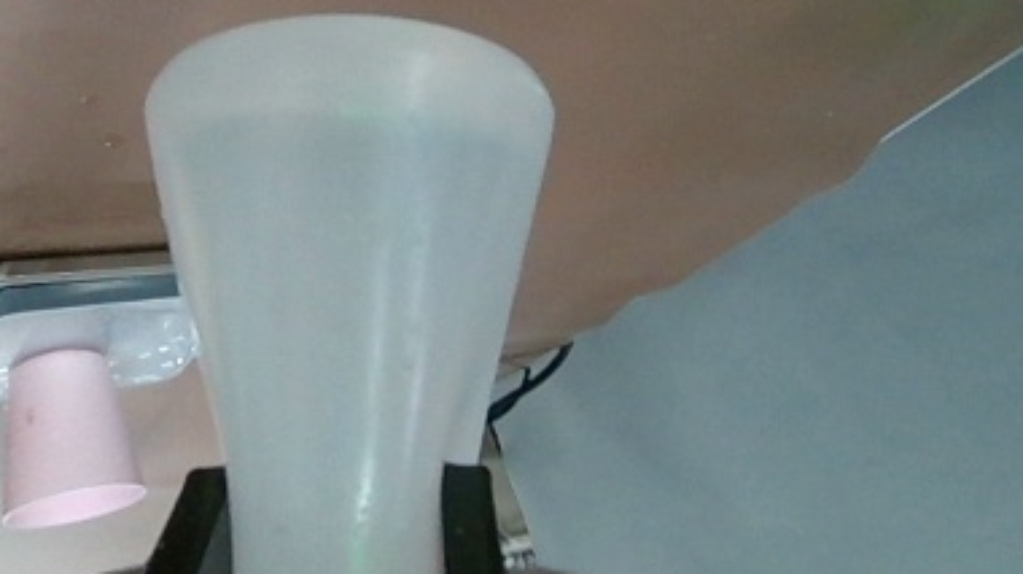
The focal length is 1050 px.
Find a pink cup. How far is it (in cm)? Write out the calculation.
Location: (68, 443)
Endpoints: (37, 357), (77, 519)
Span in the image = sqrt((77 - 37)^2 + (519 - 357)^2) = 167 px
True span ≈ 9.2 cm
Distance from the camera = focal length * true span / span in the image = 1050 * 9.2 / 167 = 57.8 cm
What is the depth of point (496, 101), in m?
0.155
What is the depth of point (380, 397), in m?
0.139
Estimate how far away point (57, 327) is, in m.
0.568
